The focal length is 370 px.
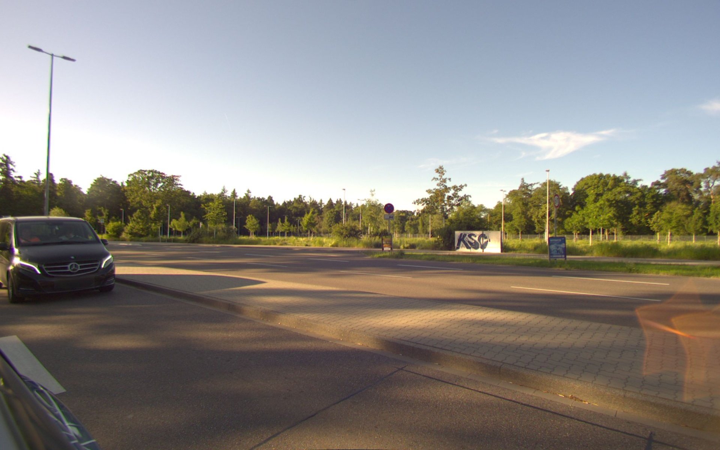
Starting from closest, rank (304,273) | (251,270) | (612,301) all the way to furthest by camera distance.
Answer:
1. (612,301)
2. (304,273)
3. (251,270)

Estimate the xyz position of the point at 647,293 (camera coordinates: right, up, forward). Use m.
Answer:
(6.49, -1.51, 8.28)

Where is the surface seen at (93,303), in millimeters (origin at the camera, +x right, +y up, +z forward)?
(-5409, -1621, 7762)

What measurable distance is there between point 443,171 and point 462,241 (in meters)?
5.64

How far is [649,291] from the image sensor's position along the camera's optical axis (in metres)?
8.76

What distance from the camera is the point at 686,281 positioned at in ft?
35.0

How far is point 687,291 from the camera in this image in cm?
874

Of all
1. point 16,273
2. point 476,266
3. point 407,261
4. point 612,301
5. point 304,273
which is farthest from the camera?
point 407,261

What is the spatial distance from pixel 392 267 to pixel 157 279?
27.2 ft

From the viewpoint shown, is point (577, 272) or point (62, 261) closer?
point (62, 261)

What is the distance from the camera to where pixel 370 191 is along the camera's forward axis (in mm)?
55903

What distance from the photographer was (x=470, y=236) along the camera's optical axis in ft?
84.4

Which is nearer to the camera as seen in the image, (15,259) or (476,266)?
(15,259)

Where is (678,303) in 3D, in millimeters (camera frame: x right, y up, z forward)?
(6173, -1475, 7130)

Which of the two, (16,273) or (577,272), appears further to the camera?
(577,272)

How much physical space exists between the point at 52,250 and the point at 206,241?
131 ft

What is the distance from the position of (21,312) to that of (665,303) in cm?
1228

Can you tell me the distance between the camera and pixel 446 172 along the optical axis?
28.4 metres

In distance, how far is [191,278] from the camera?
10.5 meters

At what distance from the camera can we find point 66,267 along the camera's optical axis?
27.7 feet

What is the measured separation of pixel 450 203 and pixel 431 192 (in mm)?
1742

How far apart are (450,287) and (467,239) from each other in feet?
57.1

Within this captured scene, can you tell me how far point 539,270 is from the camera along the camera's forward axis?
1450 centimetres
